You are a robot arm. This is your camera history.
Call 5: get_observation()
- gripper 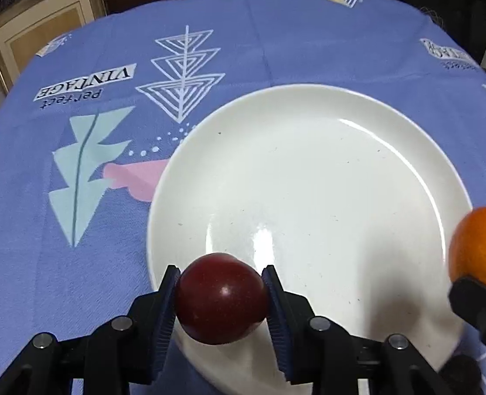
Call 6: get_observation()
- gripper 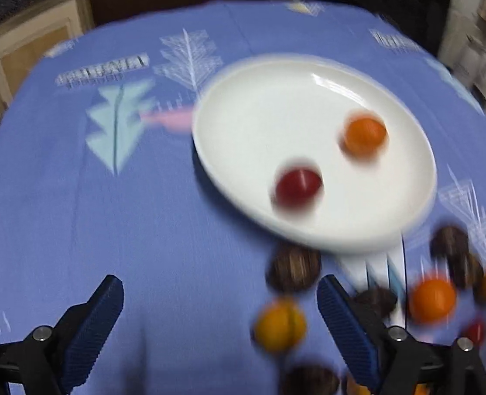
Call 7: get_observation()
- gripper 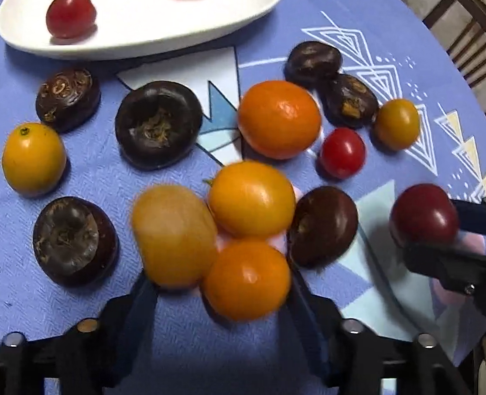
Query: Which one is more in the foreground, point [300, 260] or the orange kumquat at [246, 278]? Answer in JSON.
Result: {"answer": "orange kumquat at [246, 278]"}
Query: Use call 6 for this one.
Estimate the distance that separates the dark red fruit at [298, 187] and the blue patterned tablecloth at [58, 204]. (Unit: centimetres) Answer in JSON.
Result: {"answer_cm": 23.4}
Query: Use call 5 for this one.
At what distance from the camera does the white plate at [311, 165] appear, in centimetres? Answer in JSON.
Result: {"answer_cm": 21.6}
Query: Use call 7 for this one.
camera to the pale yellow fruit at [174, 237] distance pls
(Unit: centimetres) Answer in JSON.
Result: {"answer_cm": 9.0}
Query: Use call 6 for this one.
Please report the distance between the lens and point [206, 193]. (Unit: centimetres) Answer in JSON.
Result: {"answer_cm": 24.0}
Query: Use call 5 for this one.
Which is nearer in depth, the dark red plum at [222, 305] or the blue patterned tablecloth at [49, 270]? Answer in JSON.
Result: {"answer": "dark red plum"}
